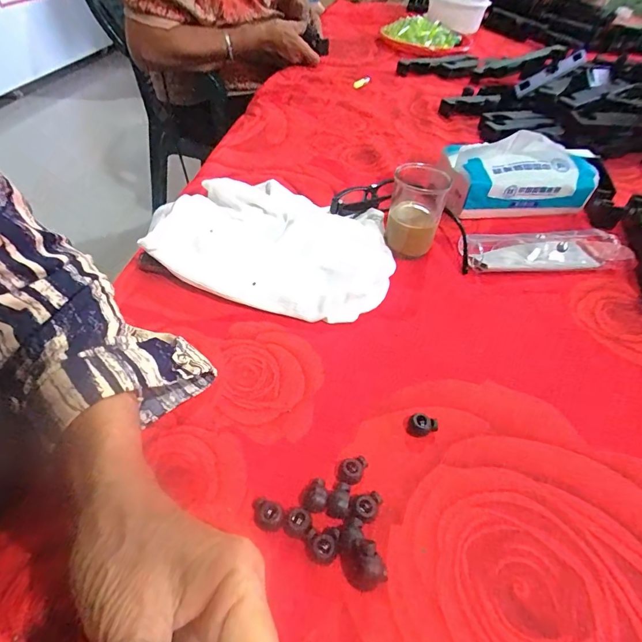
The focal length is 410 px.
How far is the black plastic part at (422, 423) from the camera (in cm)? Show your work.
Opposite edges: (406, 425), (438, 425)
Actual size: about 2.2 cm
Size in the image = 438 - 406 = 32 px
Depth = focal length * actual size / size in the image = 410 * 2.2 / 32 = 28.2 cm
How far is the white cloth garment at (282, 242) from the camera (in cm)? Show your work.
Opposite edges: (155, 211), (390, 281)
Actual size: about 24.1 cm
Size in the image = sqrt((390 - 155)^2 + (281 - 211)^2) = 245 px
Depth = focal length * actual size / size in the image = 410 * 24.1 / 245 = 40.3 cm
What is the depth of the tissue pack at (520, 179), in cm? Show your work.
Opposite edges: (451, 178), (596, 168)
Actual size: about 16.9 cm
Size in the image = sqrt((596 - 451)^2 + (178 - 168)^2) = 145 px
Depth = focal length * actual size / size in the image = 410 * 16.9 / 145 = 47.8 cm
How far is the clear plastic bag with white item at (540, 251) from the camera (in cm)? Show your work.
Opposite edges: (468, 258), (631, 251)
Actual size: about 16.8 cm
Size in the image = sqrt((631 - 468)^2 + (258 - 251)^2) = 163 px
Depth = focal length * actual size / size in the image = 410 * 16.8 / 163 = 42.3 cm
